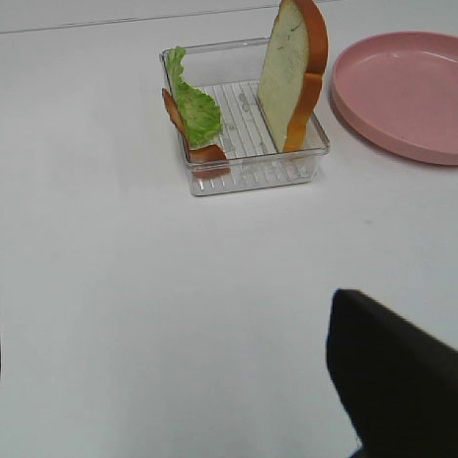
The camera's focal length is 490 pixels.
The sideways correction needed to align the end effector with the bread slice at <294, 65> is 12.8 cm to the right.
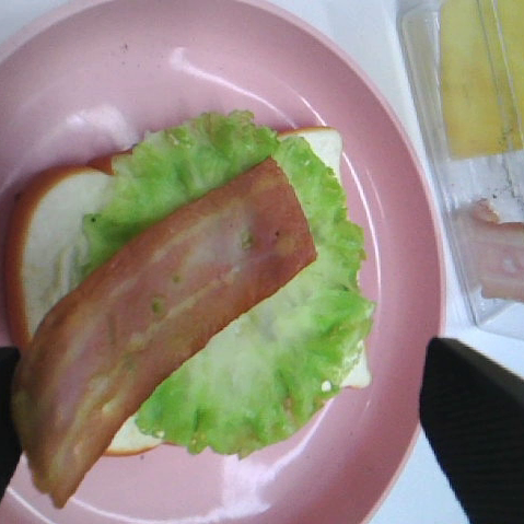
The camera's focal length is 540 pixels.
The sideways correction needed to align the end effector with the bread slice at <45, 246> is 5.1 cm to the left.
